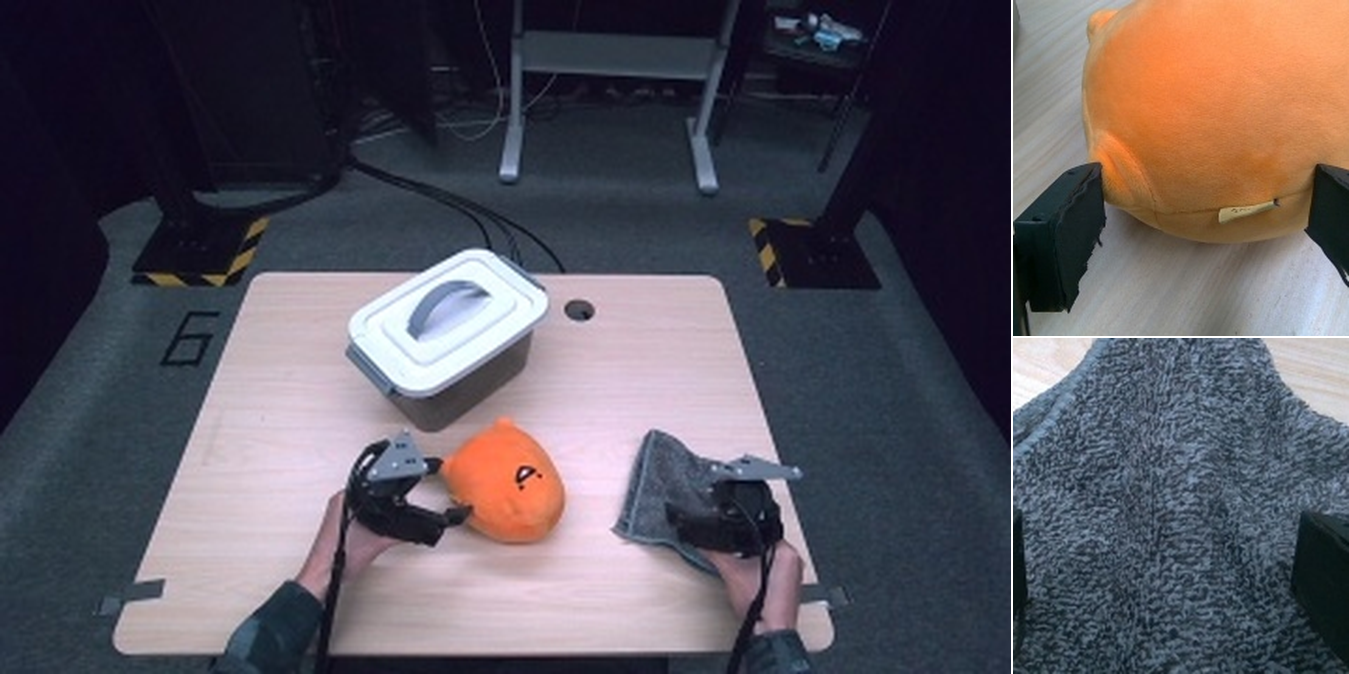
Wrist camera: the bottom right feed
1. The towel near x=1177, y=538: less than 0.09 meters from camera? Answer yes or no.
No
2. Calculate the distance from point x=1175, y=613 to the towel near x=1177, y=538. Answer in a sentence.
It comes to 0.022 meters.
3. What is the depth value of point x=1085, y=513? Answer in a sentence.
Its depth is about 0.124 meters.
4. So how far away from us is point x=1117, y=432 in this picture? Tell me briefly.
Looks like 0.141 meters.
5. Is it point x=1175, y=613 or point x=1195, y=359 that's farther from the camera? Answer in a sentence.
I think point x=1195, y=359.
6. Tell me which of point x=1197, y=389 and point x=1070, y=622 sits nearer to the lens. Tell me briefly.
point x=1070, y=622
